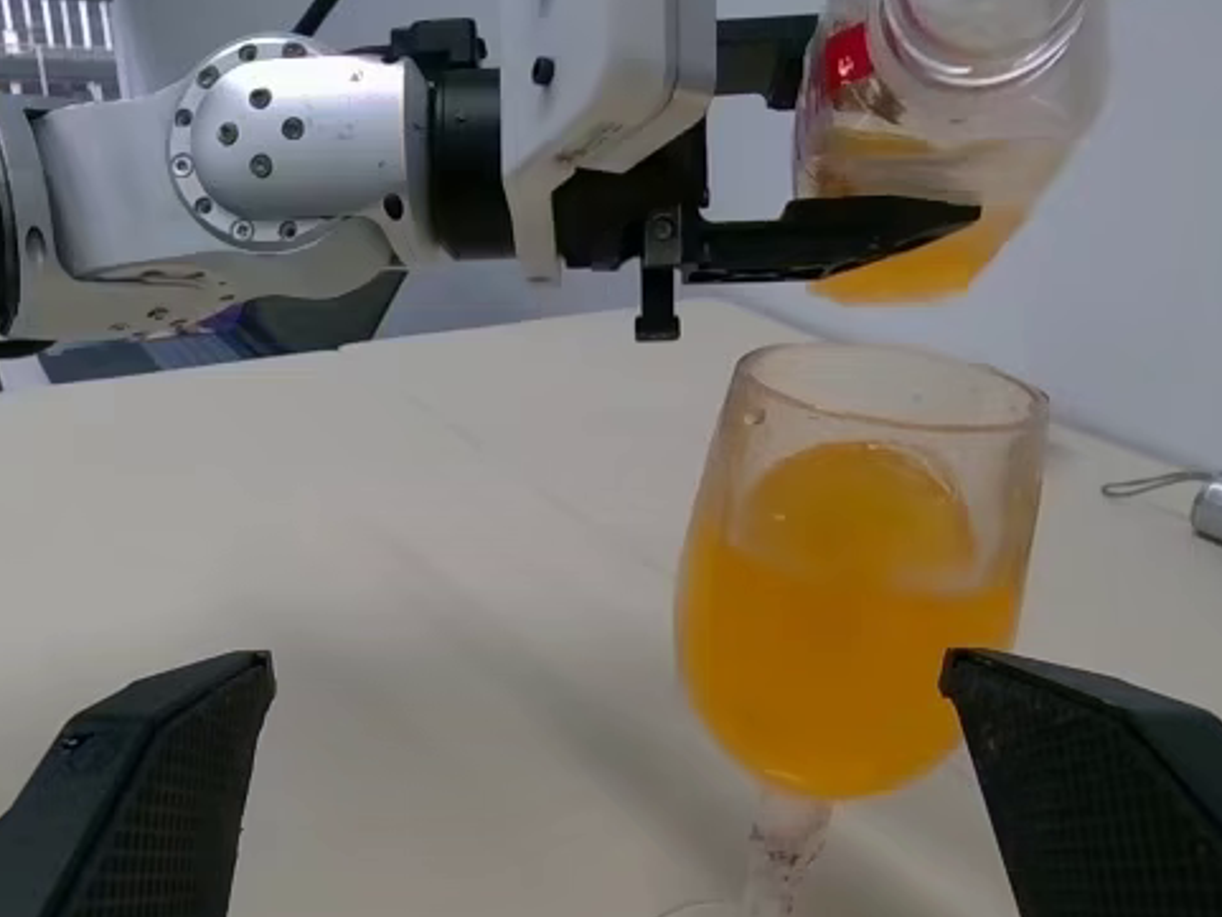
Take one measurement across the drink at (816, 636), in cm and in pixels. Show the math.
Real size ≈ 7.0 cm
Opposite edges: (710, 728), (966, 508)
Size in pixels = √((966 − 710)² + (728 − 508)²) = 338 px
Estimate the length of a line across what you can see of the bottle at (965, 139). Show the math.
Real size ≈ 5.8 cm
Opposite edges: (799, 139), (1078, 139)
Size in pixels = 1078 − 799 = 279 px
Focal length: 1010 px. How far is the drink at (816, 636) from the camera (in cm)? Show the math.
Distance = focal length × real size / size in pixels = 1010 × 7.0 / 338 = 20.9 cm
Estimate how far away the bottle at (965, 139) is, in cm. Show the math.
Distance = focal length × real size / size in pixels = 1010 × 5.8 / 279 = 21.0 cm
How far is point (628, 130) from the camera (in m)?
0.207
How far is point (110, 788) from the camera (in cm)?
7.0
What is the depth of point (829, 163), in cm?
22.9
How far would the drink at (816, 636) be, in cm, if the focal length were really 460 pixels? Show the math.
Distance = focal length × real size / size in pixels = 460 × 7.0 / 338 = 9.5 cm
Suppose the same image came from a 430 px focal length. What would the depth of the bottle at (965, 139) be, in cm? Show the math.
Distance = focal length × real size / size in pixels = 430 × 5.8 / 279 = 8.9 cm
